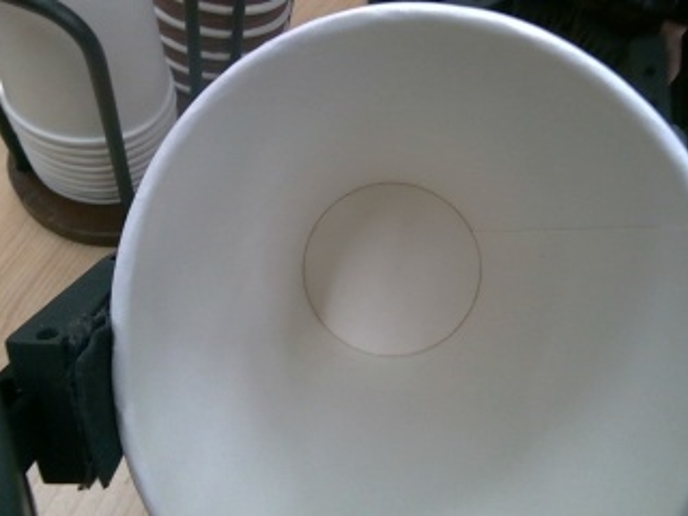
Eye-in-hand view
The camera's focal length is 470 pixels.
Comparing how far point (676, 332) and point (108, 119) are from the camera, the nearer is point (676, 332).
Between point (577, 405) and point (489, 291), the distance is 0.04 m.
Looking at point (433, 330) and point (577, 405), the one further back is point (433, 330).
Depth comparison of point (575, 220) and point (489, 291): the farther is point (489, 291).
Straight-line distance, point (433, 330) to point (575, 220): 0.06 m.
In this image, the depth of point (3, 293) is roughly 0.21 m.
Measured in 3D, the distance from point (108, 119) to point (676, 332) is 0.18 m.
